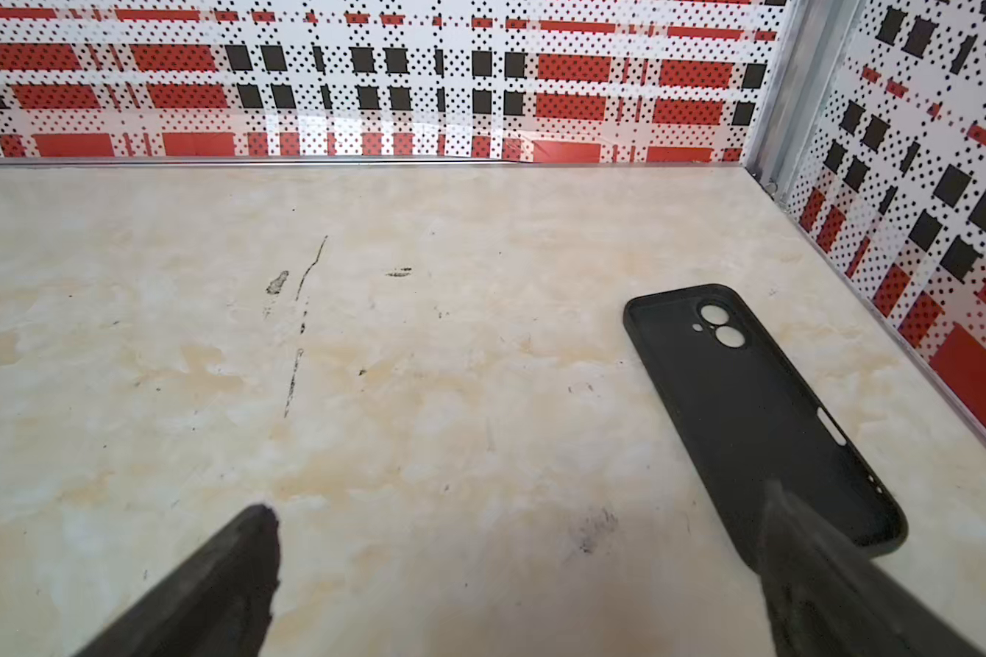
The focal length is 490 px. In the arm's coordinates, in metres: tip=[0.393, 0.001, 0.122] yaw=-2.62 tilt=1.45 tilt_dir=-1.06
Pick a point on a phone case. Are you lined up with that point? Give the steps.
Phone case: at (747, 412)
Where the gripper would land, going straight down: below the image
Offset right in the image ≈ 0.119 m
Offset up in the image ≈ 0.111 m
Image right, in the arm's axes = (cos(yaw), sin(yaw)) = (cos(-2.62), sin(-2.62)) = (-0.867, -0.498)
Image up, in the arm's axes = (-sin(yaw), cos(yaw)) = (0.498, -0.867)
Move = offset right × image right + offset up × image up = 0.119 × (-0.867, -0.498) + 0.111 × (0.498, -0.867) = (-0.048, -0.155) m
New position = tip + move = (0.393, 0.001) + (-0.048, -0.155) = (0.345, -0.154) m
Length of the move = √((-0.048)² + (-0.155)²) = 0.162 m
Lined up (within 0.02 m)? 0.162 ≥ 0.02, so no
